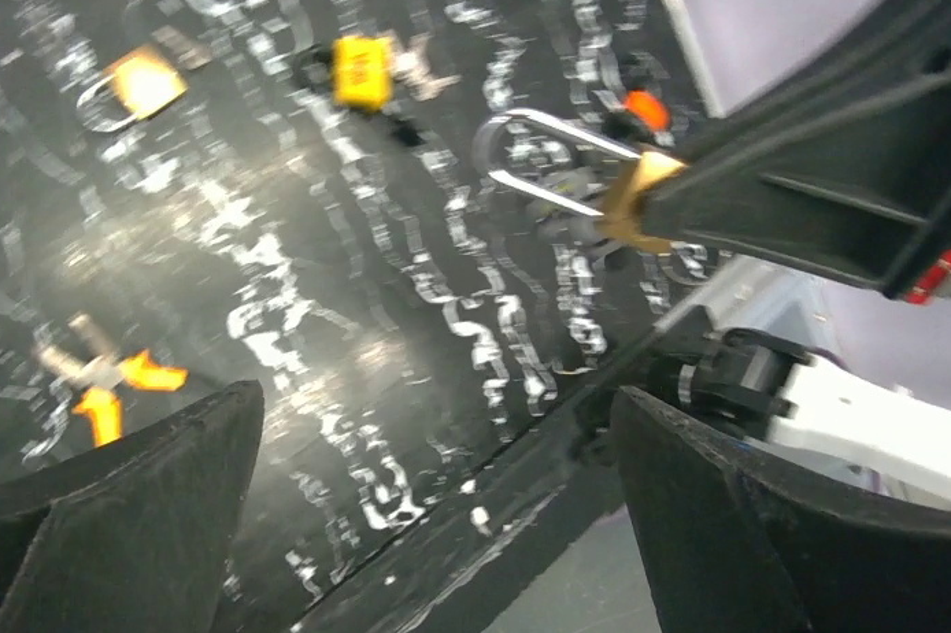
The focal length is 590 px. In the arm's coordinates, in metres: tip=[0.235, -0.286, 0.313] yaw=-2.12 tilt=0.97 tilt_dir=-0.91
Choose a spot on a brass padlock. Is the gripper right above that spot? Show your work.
Brass padlock: pixel (648, 166)
Going straight down, the gripper lands at: (238, 352)
Gap right in the image ≈ 0.071 m
Gap up in the image ≈ 0.067 m
Image right, in the arm's axes = (cos(yaw), sin(yaw)) = (cos(-2.12), sin(-2.12)) = (-0.522, -0.853)
Image up, in the arm's axes = (-sin(yaw), cos(yaw)) = (0.853, -0.522)
Move = gap right · image right + gap up · image up = 0.071 · (-0.522, -0.853) + 0.067 · (0.853, -0.522) = (0.020, -0.096) m
New position = tip + move = (0.235, -0.286) + (0.020, -0.096) = (0.255, -0.382) m
Distance to move = √(0.020² + (-0.096)²) = 0.098 m
Lined up (within 0.02 m)? 0.098 ≥ 0.02, so no
